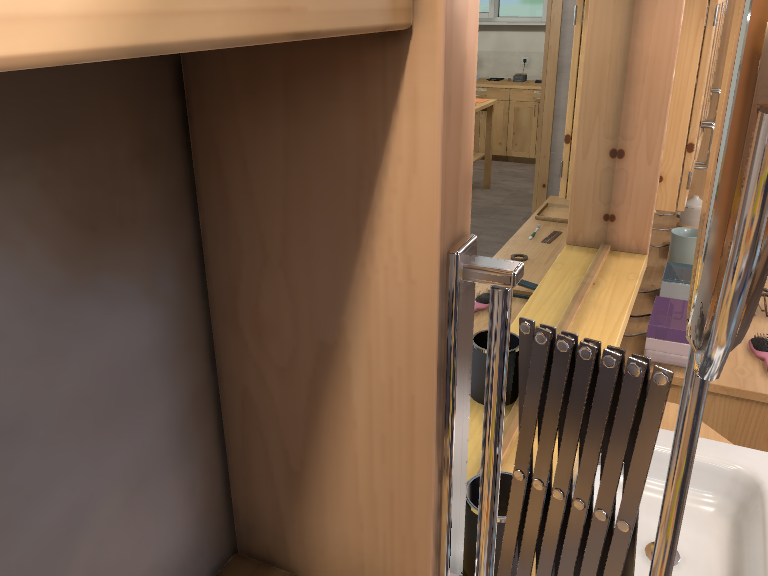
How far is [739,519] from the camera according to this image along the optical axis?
1.34 metres

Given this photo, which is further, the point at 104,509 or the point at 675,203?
the point at 675,203

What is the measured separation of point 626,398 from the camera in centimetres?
28.2

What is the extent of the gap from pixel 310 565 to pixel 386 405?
5.12 inches

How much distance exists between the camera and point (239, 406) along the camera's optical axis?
1.245ft

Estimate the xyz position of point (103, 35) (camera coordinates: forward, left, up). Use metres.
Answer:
(0.134, 0.054, 0.049)

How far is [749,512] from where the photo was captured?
52.00 inches

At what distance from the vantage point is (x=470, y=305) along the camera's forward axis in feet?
1.08

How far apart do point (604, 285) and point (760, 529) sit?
53.2cm

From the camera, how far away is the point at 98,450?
1.022 ft

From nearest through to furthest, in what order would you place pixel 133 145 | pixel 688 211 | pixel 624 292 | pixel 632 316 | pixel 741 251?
pixel 741 251, pixel 133 145, pixel 624 292, pixel 632 316, pixel 688 211

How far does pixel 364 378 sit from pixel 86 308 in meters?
0.13

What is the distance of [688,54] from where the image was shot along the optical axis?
5.255ft

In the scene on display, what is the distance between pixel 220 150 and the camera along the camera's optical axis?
324 millimetres

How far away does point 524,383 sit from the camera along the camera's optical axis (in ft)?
1.05

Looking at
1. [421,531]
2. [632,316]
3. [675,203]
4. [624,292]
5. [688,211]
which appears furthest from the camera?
[688,211]

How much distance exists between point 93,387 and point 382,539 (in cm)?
16.8

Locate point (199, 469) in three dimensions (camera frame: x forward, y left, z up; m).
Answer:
(0.383, 0.101, -0.100)

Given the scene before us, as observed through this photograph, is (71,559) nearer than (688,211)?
Yes

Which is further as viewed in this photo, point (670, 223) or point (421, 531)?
point (670, 223)

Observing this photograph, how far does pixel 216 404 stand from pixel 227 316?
59 mm

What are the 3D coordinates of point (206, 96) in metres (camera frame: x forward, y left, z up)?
(0.317, 0.081, 0.087)

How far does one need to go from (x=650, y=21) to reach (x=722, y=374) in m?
0.97
